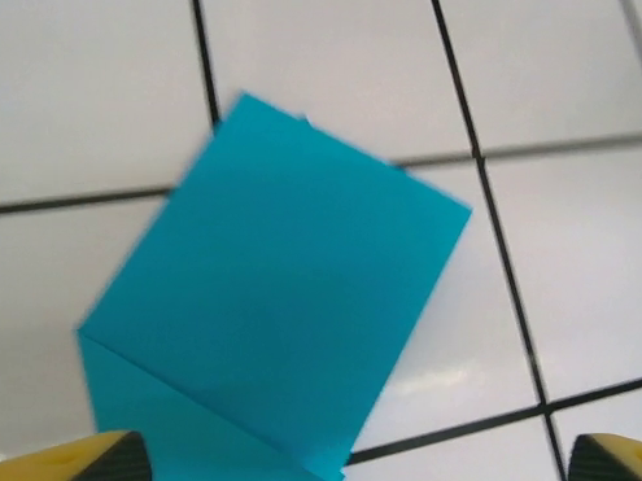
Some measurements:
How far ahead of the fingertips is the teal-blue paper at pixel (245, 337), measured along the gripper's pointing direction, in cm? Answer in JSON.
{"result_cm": 6.6}

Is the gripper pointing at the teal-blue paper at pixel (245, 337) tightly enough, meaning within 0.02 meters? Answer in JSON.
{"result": false}

